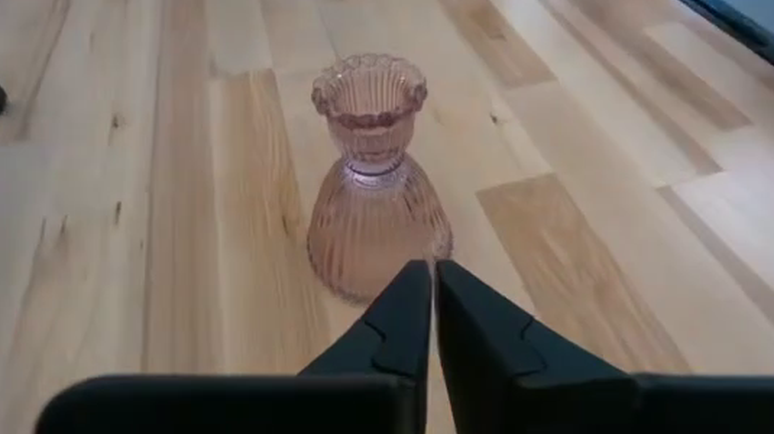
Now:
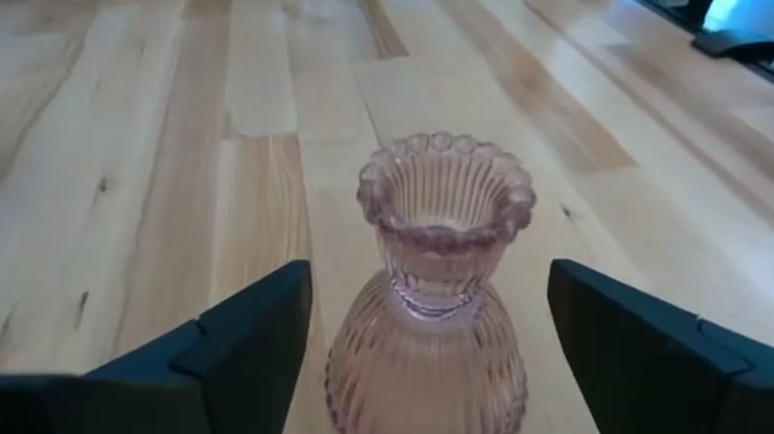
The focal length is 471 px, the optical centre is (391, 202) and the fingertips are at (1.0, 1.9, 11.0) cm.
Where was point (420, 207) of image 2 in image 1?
[357, 105]
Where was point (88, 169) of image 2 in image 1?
[100, 110]
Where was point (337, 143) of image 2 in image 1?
[308, 74]
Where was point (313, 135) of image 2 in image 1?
[286, 69]
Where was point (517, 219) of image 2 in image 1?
[418, 108]
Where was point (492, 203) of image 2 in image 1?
[403, 97]
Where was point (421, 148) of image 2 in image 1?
[355, 65]
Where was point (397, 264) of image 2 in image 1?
[344, 143]
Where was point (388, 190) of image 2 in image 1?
[333, 94]
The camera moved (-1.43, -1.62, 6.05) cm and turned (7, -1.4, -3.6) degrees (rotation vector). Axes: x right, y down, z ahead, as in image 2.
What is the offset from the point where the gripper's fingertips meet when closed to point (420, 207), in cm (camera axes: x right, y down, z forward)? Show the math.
Same point in image 1: (357, 105)
Lens distortion: small
With the camera's turn undone = (357, 105) rotated by (-7, 1.4, 3.6) degrees = (373, 162)
Shift in x = 373 - 420 = -47 px
Pixels from centre = 373 - 391 = -18 px
Depth = (focal length · move right - pixels from centre · move ahead) / shift = (471 · (-1.43) - (-18) · 6.05) / (-47) = (-673.53 - (-108.9)) / (-47) = -564.63 / (-47) = 12.0 cm
Right of the camera = (x - centre x) · depth / focal length = (420 - 391) · 12.0 / 471 = 0.7 cm
Down from the camera = (y - centre y) · depth / focal length = (207 - 202) · 12.0 / 471 = 0.1 cm
From the fingertips = (right, down, depth) - fingertips = (0.7, 0.1, 12.0) - (1.0, 1.9, 11.0) = (-0.3, -1.8, 1.0) cm
If I closed now, would that point be between the fingertips? no
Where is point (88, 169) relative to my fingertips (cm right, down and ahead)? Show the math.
Same point in image 1: (100, 110)
Lens distortion: small
With the camera's turn undone = (100, 110) rotated by (-7, 1.4, 3.6) degrees = (125, 152)
Shift in x = 125 - 88 = 37 px
Pixels from centre = 125 - 391 = -266 px
Depth = (focal length · move right - pixels from centre · move ahead) / shift = (471 · (-1.43) - (-266) · 6.05) / 37 = (-673.53 - (-1609.3)) / 37 = 935.77 / 37 = 25.3 cm
Right of the camera ≈ -16.5 cm
Down from the camera ≈ -1.8 cm
From the fingertips = (right, down, depth) - fingertips = (-16.5, -1.8, 25.3) - (1.0, 1.9, 11.0) = (-17.5, -3.7, 14.3) cm
If I closed now, would that point be between the fingertips? no
